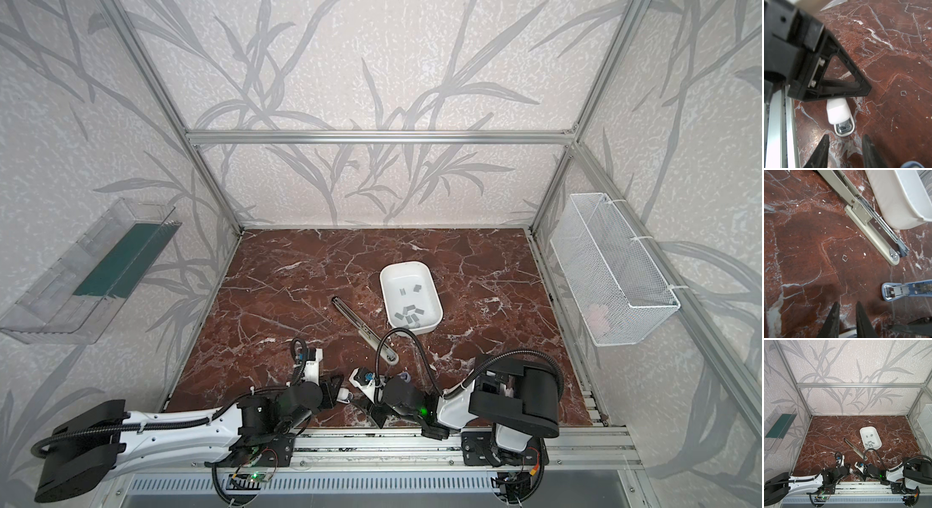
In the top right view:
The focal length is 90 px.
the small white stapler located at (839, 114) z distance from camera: 111 mm
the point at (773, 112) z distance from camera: 161 mm
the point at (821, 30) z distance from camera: 68 mm
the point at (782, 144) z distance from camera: 131 mm
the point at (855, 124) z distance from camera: 135 mm
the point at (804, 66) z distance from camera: 79 mm
